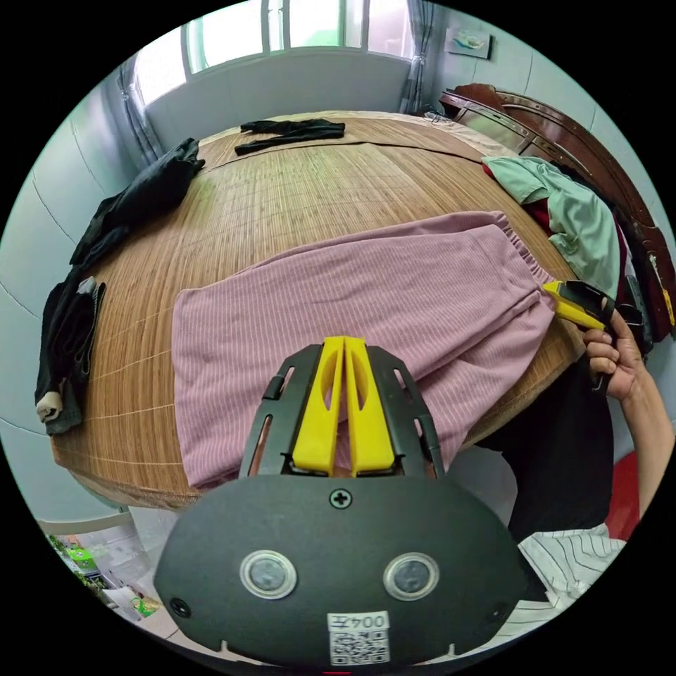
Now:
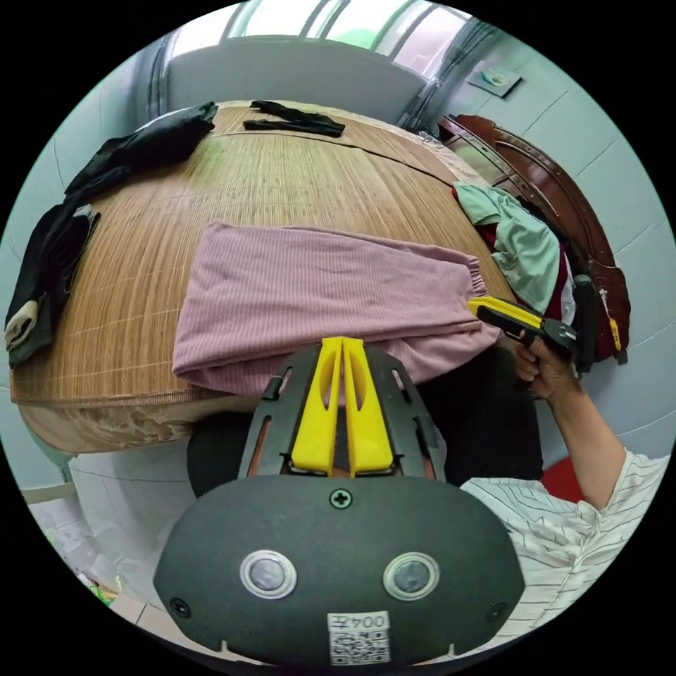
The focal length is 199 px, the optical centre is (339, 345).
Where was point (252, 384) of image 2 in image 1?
hidden
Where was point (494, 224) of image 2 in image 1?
[543, 200]
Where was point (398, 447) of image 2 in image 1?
on the gripper
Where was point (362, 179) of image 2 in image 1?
[381, 178]
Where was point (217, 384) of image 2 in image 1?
hidden
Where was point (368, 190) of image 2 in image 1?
[392, 189]
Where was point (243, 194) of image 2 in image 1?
[239, 234]
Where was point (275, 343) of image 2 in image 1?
hidden
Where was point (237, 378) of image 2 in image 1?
hidden
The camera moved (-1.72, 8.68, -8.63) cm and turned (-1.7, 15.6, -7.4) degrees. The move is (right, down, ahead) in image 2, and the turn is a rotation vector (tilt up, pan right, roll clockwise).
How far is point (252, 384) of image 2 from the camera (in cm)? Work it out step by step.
Same point in image 1: hidden, so can't triangulate
Estimated depth ~ 21.0 cm
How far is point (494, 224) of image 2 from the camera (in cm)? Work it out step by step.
Same point in image 1: (543, 200)
Lens distortion: too large to triangulate
Estimated depth ~ 54.0 cm
